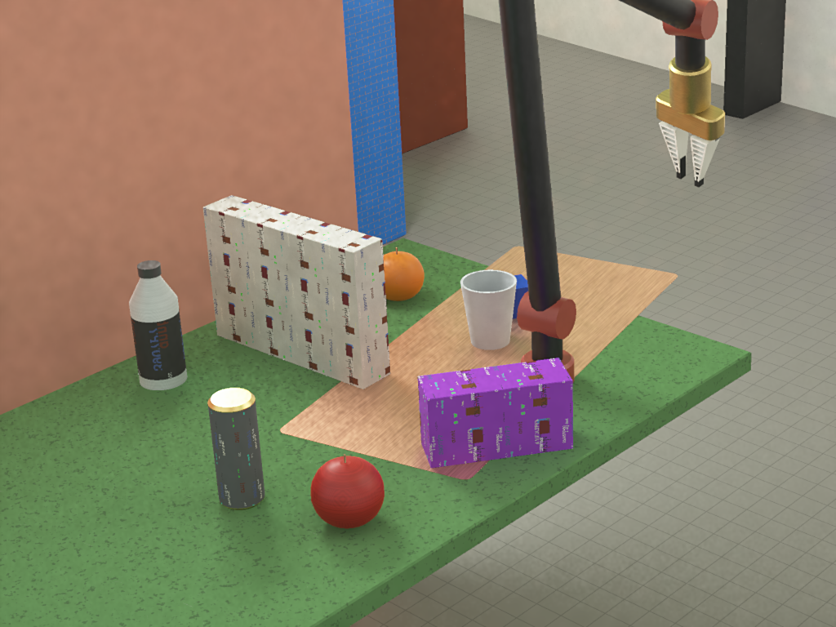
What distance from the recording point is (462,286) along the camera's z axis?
216.2 cm

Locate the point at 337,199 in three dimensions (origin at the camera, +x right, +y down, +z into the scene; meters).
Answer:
(-0.129, -0.183, 2.597)

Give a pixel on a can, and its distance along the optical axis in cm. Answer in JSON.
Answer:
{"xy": [236, 448], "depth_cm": 181.0}

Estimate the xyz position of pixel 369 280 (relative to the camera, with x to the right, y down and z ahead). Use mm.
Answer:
(-62, -42, 2055)

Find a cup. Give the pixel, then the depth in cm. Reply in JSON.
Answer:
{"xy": [489, 307], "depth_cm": 215.0}

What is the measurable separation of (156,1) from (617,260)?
2116mm

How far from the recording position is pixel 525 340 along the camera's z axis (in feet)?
7.241

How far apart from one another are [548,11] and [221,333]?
3995 millimetres

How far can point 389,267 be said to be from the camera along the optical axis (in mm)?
2307

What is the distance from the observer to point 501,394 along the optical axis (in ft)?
6.194

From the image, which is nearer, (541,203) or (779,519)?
(541,203)

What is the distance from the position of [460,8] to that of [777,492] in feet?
7.634

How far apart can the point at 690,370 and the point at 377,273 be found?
427mm

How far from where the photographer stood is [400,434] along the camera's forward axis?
6.525 feet

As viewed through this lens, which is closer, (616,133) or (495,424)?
(495,424)

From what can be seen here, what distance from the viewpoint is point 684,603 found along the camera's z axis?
279.5 centimetres

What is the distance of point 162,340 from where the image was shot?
6.882 feet

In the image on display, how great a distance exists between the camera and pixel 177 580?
1.728 m

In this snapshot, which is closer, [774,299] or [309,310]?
[309,310]
